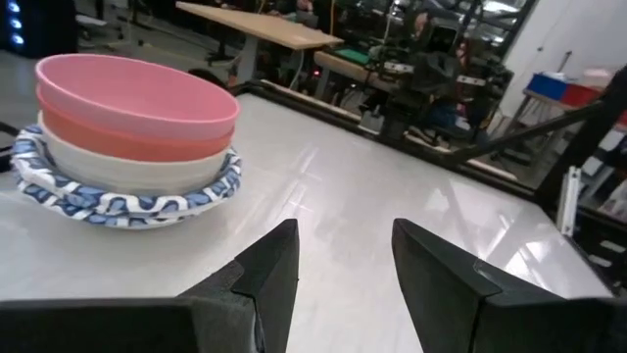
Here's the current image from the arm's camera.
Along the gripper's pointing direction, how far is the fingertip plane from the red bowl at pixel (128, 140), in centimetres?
approx. 12.7 centimetres

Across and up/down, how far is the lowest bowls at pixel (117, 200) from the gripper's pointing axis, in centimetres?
left by 16.4 centimetres; down by 4.2 centimetres

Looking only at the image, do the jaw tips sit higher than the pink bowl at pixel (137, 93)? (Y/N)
N

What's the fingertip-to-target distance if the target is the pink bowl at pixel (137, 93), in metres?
approx. 0.321 metres

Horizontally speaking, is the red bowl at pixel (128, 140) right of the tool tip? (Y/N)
N

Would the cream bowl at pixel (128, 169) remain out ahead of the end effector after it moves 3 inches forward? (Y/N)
Y

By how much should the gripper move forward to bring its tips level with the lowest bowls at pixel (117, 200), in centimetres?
approx. 12.5 centimetres

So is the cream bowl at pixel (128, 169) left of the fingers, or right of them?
left

